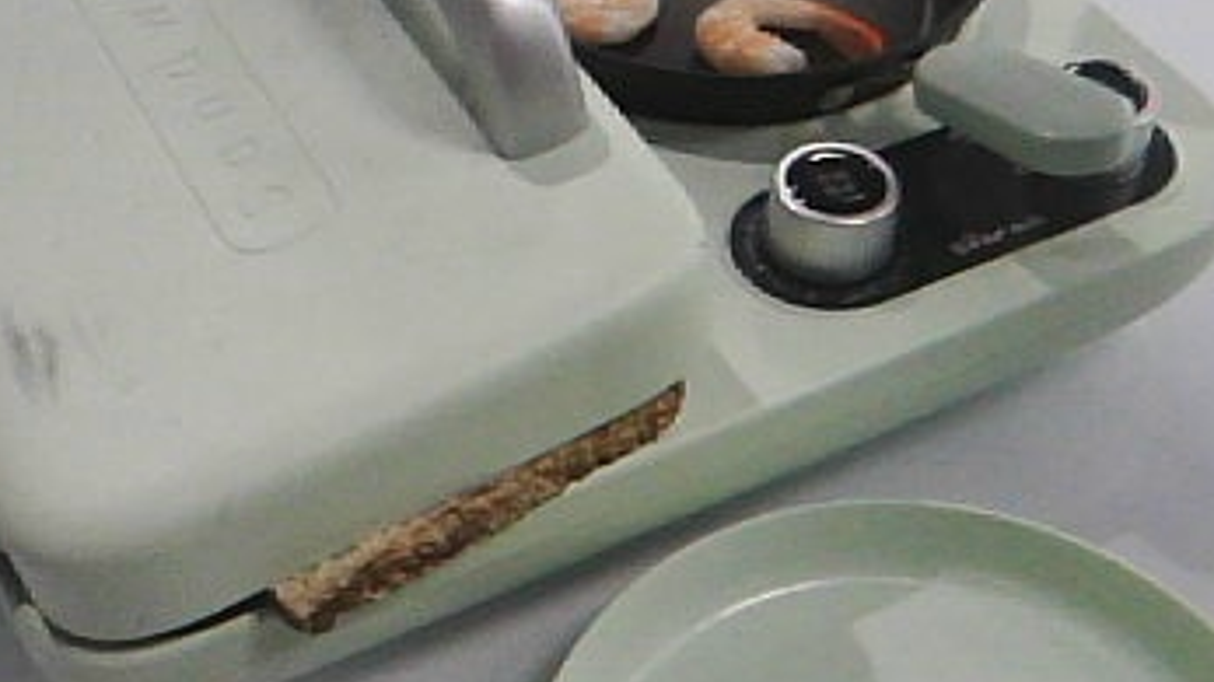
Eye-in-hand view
Question: Which image half, right or left, should the arm drop a lid in so it is on the other side from the silver knob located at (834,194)?
[a] left
[b] right
Answer: [a] left

Question: If the frame stays fixed, which way must the picture move to put the silver knob in the centre, right or left?
[a] right
[b] left
Answer: [b] left

